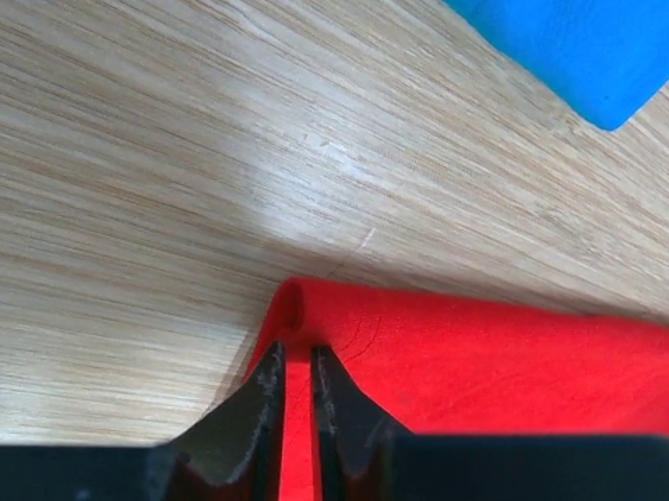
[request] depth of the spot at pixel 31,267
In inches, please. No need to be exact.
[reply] 5 in.
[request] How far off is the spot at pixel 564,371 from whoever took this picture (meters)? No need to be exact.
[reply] 0.21 m.
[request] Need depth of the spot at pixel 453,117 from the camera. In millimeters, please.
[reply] 139 mm.
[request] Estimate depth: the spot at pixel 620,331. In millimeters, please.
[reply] 212 mm.
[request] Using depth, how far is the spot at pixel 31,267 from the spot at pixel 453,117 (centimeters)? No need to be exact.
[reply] 11 cm.
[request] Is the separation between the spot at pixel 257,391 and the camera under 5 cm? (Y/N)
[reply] N.
